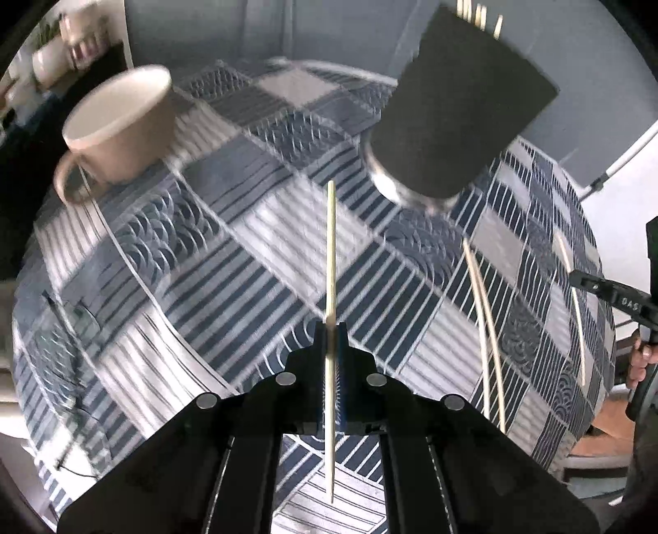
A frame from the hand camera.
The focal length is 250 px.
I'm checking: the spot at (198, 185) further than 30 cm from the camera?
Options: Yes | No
No
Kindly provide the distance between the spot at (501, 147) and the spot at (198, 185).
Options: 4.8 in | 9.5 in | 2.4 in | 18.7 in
9.5 in
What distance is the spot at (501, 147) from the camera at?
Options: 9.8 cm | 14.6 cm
14.6 cm
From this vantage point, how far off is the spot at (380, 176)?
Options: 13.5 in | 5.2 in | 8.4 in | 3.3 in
8.4 in
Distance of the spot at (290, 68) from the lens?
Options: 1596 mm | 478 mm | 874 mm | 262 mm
262 mm
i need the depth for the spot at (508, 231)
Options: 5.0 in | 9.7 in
9.7 in
